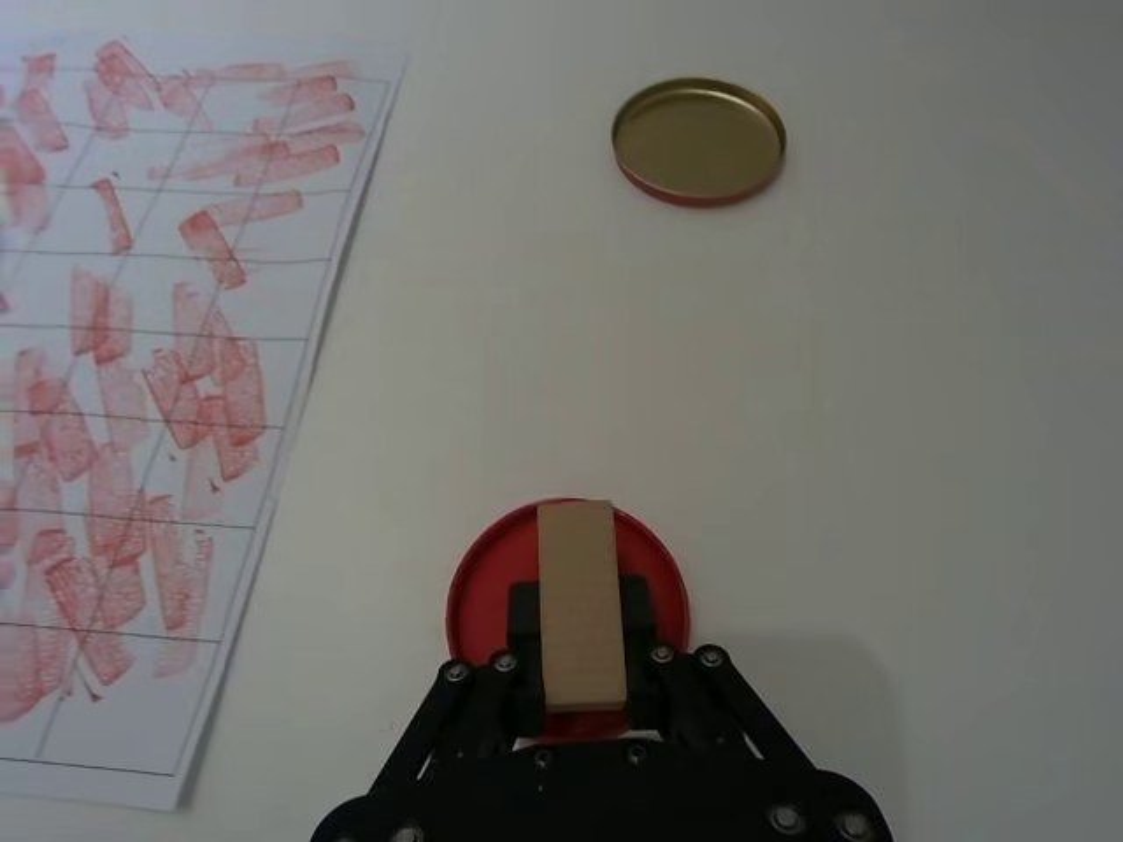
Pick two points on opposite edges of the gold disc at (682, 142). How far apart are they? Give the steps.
Physical span ≈ 6.5 cm
Endpoints: (611, 142), (785, 142)
Span in the image = 785 - 611 = 174 px
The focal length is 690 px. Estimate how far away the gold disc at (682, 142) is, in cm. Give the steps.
Distance from the camera = focal length * physical span / span in the image = 690 * 6.5 / 174 = 25.8 cm
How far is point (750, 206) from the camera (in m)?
0.246
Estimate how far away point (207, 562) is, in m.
0.193
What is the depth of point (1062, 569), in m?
0.185
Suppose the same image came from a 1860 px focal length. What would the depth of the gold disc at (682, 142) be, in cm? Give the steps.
Distance from the camera = focal length * physical span / span in the image = 1860 * 6.5 / 174 = 69.5 cm
